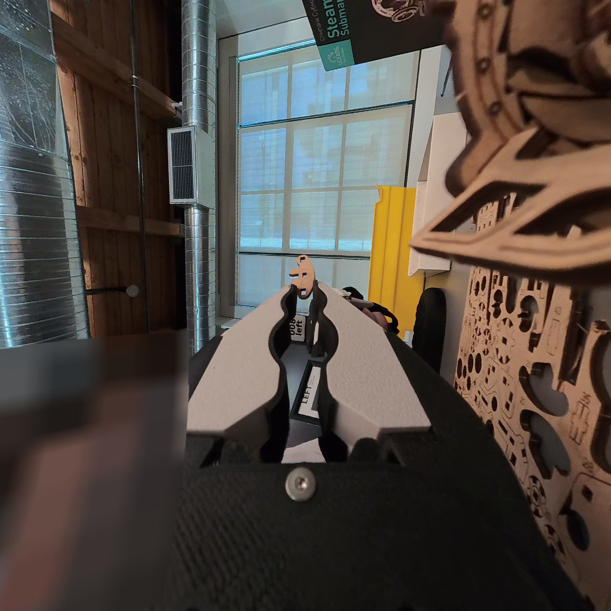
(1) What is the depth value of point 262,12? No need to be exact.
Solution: It's 2.7 metres away.
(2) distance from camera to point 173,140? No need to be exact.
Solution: It's 2.5 metres away.
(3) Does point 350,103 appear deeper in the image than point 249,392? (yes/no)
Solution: yes
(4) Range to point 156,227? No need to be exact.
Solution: Looks like 2.7 metres.
